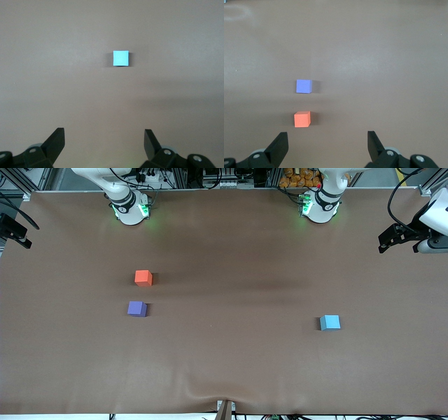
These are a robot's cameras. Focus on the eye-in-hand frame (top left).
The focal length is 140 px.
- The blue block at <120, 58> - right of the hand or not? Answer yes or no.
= Yes
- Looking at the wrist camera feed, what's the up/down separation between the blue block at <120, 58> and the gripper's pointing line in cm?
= 13.6 up
